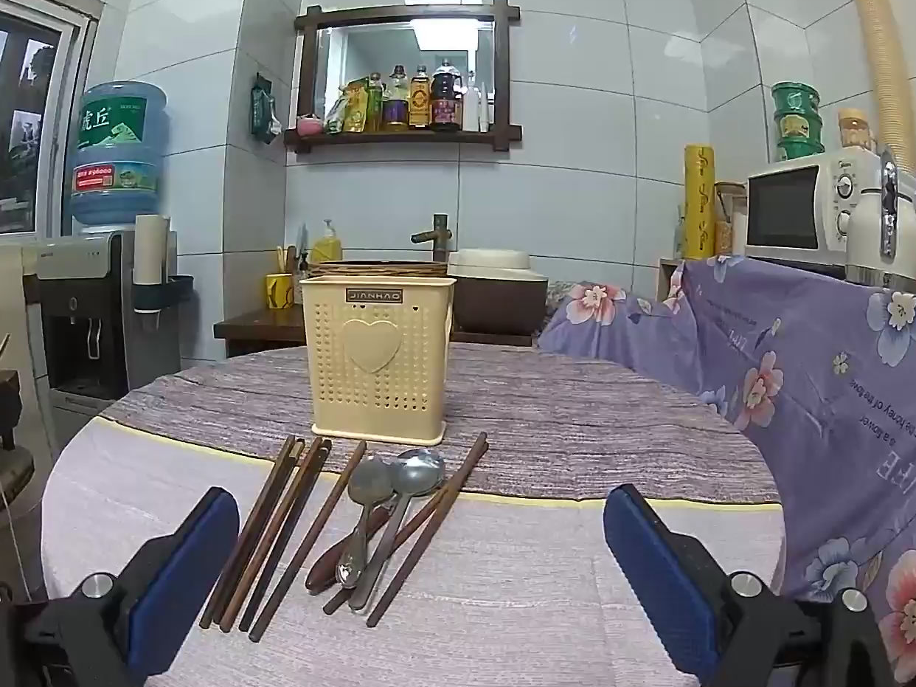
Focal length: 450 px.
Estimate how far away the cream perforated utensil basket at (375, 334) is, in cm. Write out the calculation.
True span: about 15.9 cm
Edges: (371, 438), (377, 276)
Span in the image = sqrt((377 - 371)^2 + (438 - 276)^2) = 162 px
Distance from the camera = focal length * true span / span in the image = 450 * 15.9 / 162 = 44.2 cm
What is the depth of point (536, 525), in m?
0.30
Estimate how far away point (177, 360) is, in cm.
118.7
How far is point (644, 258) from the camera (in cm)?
136.7
